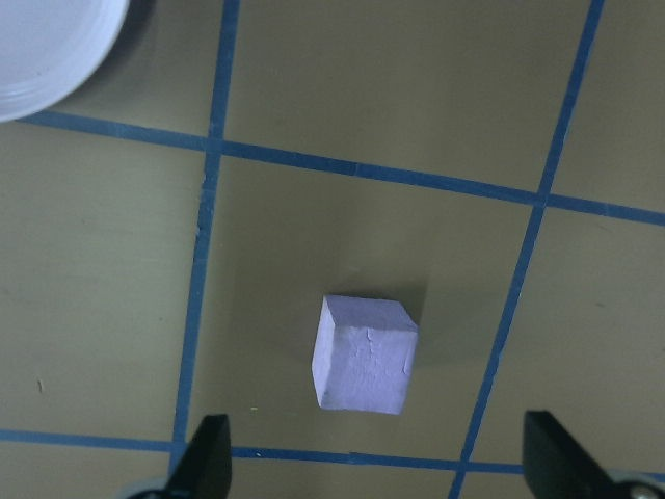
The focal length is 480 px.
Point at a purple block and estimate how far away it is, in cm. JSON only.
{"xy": [366, 337], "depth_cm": 30.5}
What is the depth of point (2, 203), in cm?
31.6
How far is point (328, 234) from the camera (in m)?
0.348
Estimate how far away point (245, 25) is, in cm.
30.6
